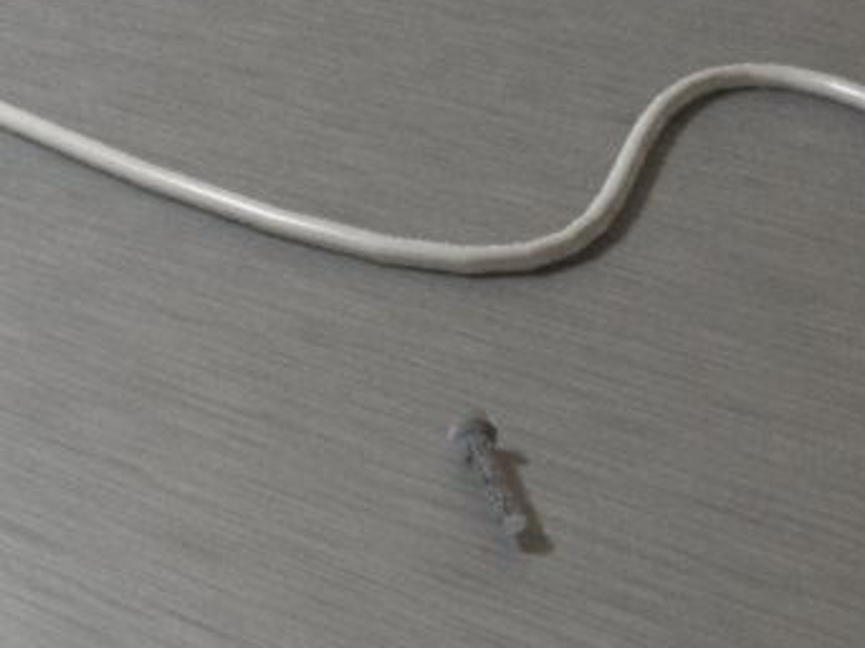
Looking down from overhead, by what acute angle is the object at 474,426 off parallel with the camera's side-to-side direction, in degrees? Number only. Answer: 78
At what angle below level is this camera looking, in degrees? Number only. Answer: 29
